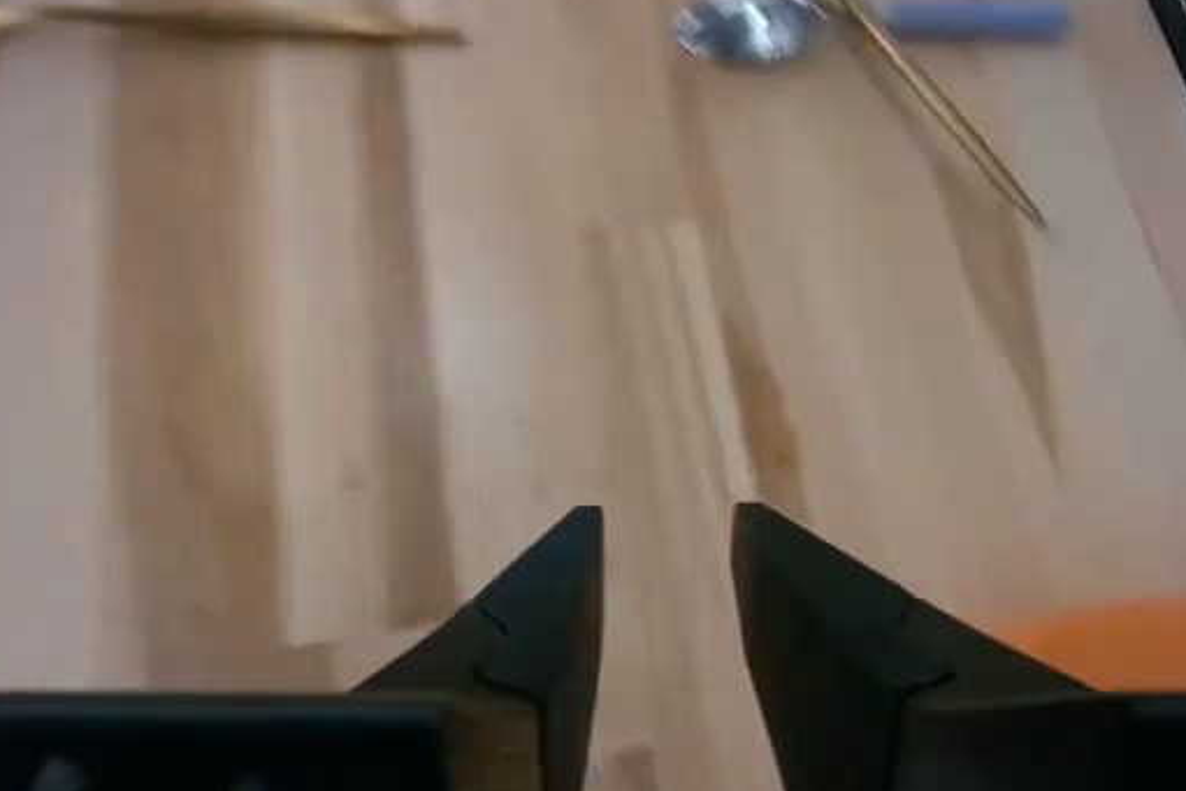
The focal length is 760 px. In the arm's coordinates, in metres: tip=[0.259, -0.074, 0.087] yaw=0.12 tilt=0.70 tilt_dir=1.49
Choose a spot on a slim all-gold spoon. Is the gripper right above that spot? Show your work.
Slim all-gold spoon: pixel (186, 19)
Where the gripper would land: (588, 599)
Gap right in the picture: about -0.124 m
Gap up in the picture: about 0.165 m
Picture right, in the arm's axes = (cos(yaw), sin(yaw)) = (cos(0.12), sin(0.12)) = (0.993, 0.120)
Picture up, in the arm's axes = (-sin(yaw), cos(yaw)) = (-0.120, 0.993)
Move = gap right * picture right + gap up * picture up = -0.124 * (0.993, 0.120) + 0.165 * (-0.120, 0.993) = (-0.143, 0.149) m
Goal = tip + move = (0.259, -0.074) + (-0.143, 0.149) = (0.116, 0.075) m
Length of the move = sqrt((-0.143)^2 + 0.149^2) = 0.207 m
Lined up (within 0.02 m)? 0.207 >= 0.02, so no
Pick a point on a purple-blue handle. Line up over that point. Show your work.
Purple-blue handle: pixel (980, 19)
Where the gripper would land: (588, 599)
Gap right in the picture: about 0.145 m
Gap up in the picture: about 0.211 m
Picture right, in the arm's axes = (cos(yaw), sin(yaw)) = (cos(0.12), sin(0.12)) = (0.993, 0.120)
Picture up, in the arm's axes = (-sin(yaw), cos(yaw)) = (-0.120, 0.993)
Move = gap right * picture right + gap up * picture up = 0.145 * (0.993, 0.120) + 0.211 * (-0.120, 0.993) = (0.119, 0.227) m
Goal = tip + move = (0.259, -0.074) + (0.119, 0.227) = (0.378, 0.153) m
Length of the move = sqrt(0.119^2 + 0.227^2) = 0.256 m
Lined up before moving (within 0.02 m)? 0.256 >= 0.02, so no
